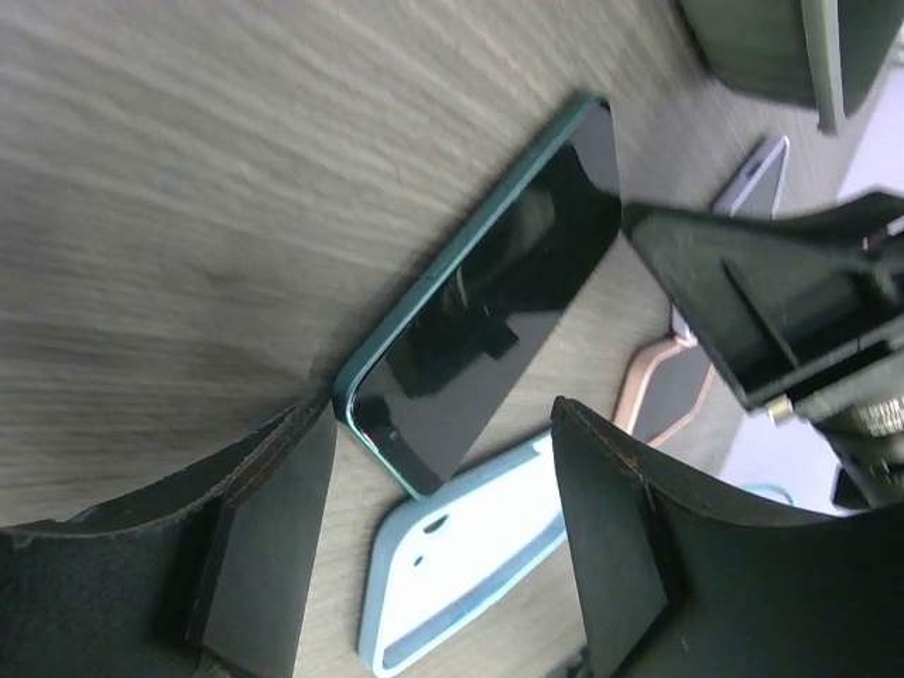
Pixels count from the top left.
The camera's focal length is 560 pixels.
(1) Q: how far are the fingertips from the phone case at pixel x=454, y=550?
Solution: 11.3 centimetres
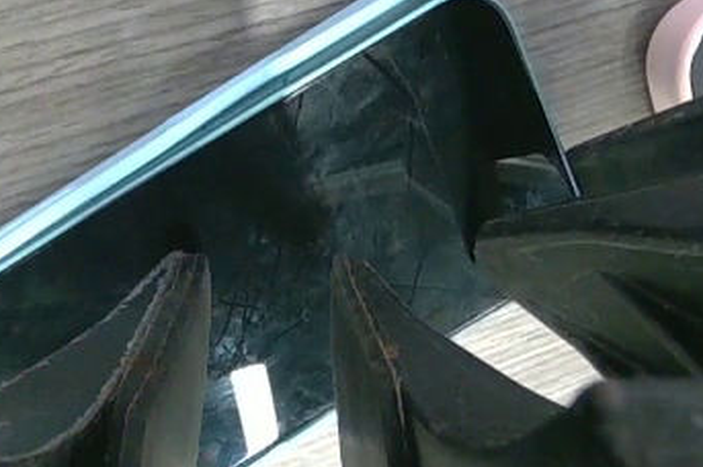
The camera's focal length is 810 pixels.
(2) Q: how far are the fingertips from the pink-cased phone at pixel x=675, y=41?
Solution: 10.3 centimetres
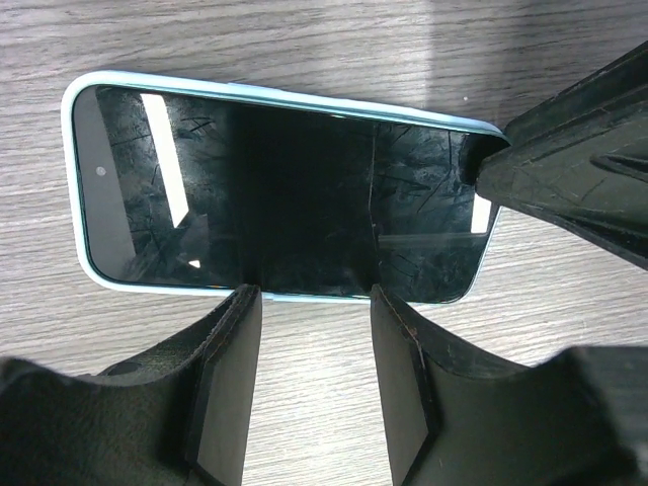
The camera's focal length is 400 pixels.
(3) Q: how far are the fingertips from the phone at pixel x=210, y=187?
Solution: 5.4 centimetres
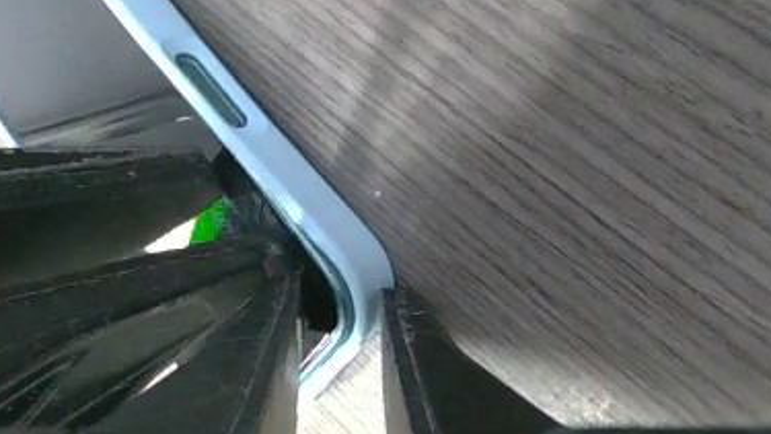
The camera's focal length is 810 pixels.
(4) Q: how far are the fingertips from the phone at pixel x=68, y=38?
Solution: 8.2 centimetres
